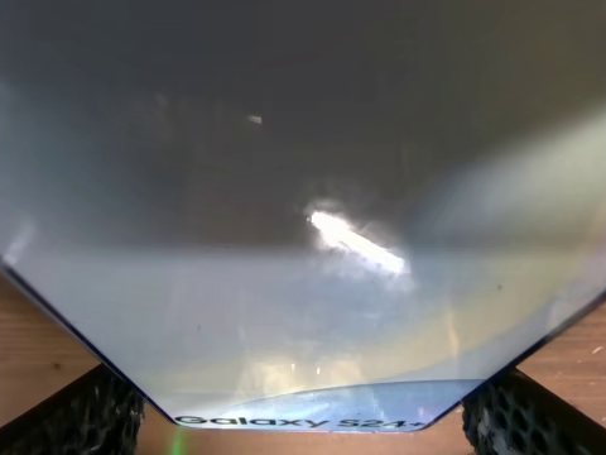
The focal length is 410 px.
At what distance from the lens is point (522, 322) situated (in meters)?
0.067

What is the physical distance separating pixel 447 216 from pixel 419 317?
0.88 inches

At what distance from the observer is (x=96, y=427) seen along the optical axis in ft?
0.241

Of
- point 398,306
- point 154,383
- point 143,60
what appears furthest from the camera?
point 154,383

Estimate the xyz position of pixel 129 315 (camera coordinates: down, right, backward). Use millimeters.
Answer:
(15, -29, -69)

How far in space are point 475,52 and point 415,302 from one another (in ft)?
0.121

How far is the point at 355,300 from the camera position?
0.208 ft

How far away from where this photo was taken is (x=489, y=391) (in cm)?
8.5

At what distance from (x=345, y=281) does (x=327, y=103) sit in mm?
27

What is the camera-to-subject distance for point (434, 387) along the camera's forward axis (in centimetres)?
8.5

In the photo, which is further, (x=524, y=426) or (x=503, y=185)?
(x=524, y=426)

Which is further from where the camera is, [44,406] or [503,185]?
[44,406]

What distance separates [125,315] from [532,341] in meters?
0.071

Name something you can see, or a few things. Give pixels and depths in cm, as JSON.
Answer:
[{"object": "phone", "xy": [313, 190], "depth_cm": 4.9}]

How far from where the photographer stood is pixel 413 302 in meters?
0.063

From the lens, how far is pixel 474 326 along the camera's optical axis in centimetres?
6.8

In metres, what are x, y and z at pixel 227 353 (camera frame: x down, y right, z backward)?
(0.023, -0.014, -0.077)

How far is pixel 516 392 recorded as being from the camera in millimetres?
75
